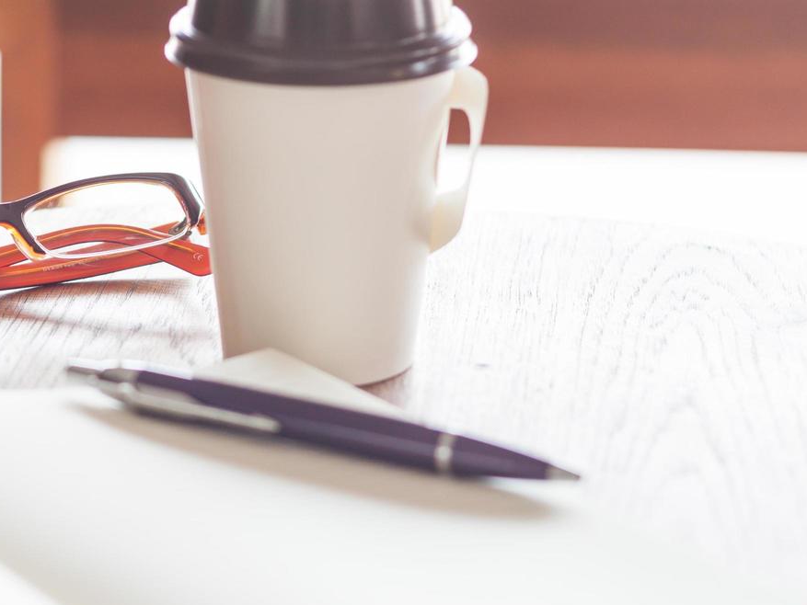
**Question:** Depth of the ballpoint pen @ 308,422 from the viewer? Answer in millimetres. No need to be exact.
**Answer:** 480 mm.

**Question:** Depth of the eyeglass temple arm @ 14,256 from the viewer? Answer in millimetres. No need to be exact.
**Answer:** 632 mm.

**Question:** Depth of the pen clip @ 185,406 from the viewer? Answer in millimetres. No need to be exact.
**Answer:** 494 mm.

**Question:** Depth of the blank notebook page @ 296,558 from the viewer? Answer in millimetres. No need to be exact.
**Answer:** 430 mm.

**Question:** Depth of the surface at 280,423 from the viewer? Answer in millimetres. No need to be exact.
**Answer:** 482 mm.

**Question:** Depth of the surface at 628,398 from the viewer? Answer in millimetres. No need to be exact.
**Answer:** 534 mm.

**Question:** From the viewpoint of this shot, is the surface at 460,62 under 370 mm away? Return a boolean.
**Answer:** False

